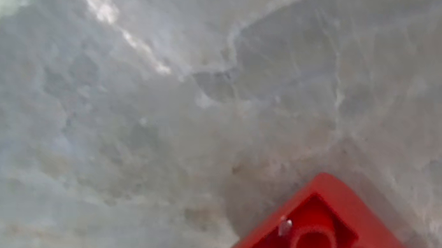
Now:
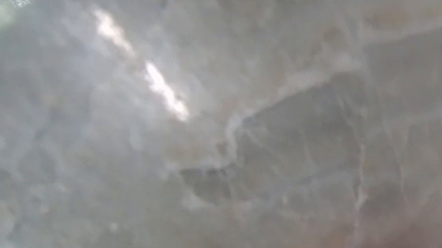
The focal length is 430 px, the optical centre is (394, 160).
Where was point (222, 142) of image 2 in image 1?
[225, 49]
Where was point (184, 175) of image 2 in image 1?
[196, 77]
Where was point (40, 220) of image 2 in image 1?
[86, 115]
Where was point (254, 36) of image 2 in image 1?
out of view
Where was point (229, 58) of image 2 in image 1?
out of view
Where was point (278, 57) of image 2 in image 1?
out of view
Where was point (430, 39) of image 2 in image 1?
out of view
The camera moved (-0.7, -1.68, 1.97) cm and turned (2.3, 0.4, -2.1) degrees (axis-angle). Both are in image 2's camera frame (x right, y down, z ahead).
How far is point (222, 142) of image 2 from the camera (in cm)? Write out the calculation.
In image 1: (225, 49)
Lens distortion: small, but non-square pixels can throw off triangulation
Estimated depth: about 7.2 cm
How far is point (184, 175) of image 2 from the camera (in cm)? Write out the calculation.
In image 1: (196, 77)
Lens distortion: small, but non-square pixels can throw off triangulation
Estimated depth: about 7.3 cm
